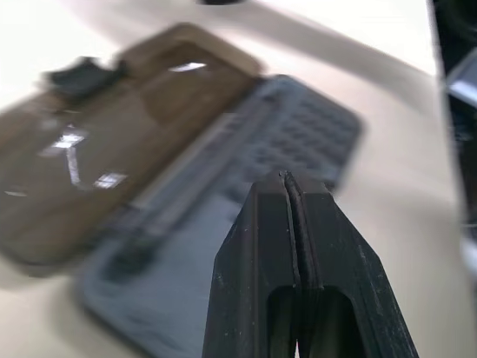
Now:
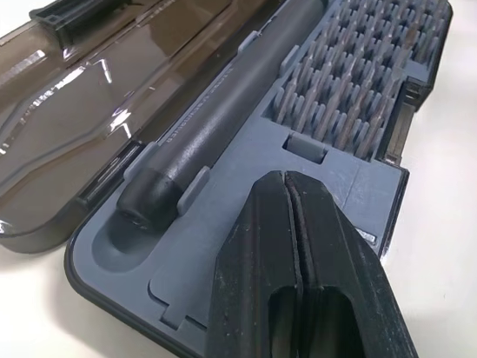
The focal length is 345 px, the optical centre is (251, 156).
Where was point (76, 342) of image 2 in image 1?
[69, 350]
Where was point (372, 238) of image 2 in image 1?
hidden
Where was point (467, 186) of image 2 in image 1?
hidden
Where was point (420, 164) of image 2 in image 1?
hidden
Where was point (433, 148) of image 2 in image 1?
hidden
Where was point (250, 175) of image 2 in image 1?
hidden
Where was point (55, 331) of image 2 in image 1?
[53, 341]
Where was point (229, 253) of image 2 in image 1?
on the gripper
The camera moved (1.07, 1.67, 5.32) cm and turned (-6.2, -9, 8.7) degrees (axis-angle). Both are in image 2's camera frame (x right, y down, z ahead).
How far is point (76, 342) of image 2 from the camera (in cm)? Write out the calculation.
Match in image 1: (69, 350)
Lens distortion: too large to triangulate
Depth by eye: about 9.2 cm
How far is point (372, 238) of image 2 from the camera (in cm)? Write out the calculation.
Match in image 1: hidden, so can't triangulate
Depth by eye: about 9.8 cm
